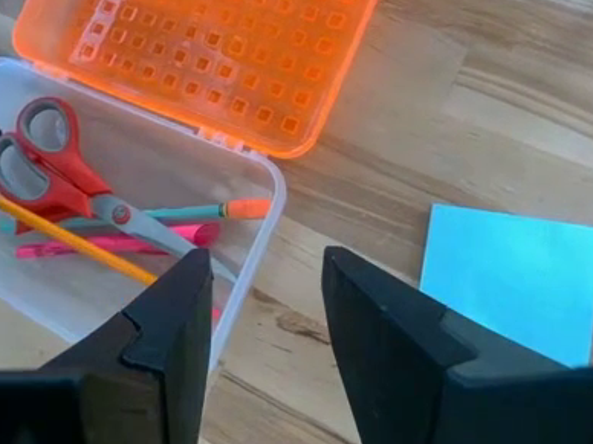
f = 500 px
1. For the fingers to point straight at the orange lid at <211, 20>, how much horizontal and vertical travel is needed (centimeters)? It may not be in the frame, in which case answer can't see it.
Shift 2.2 cm to the left and 4.2 cm up.
